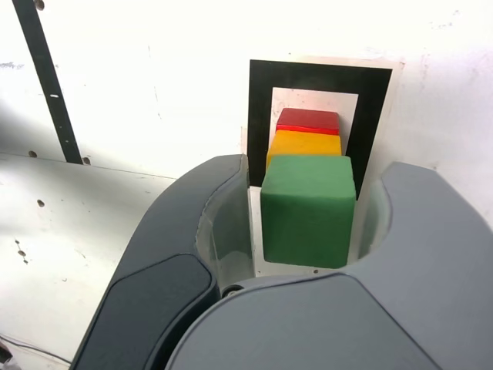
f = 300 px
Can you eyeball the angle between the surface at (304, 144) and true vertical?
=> 5 degrees.
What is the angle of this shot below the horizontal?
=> 57 degrees.
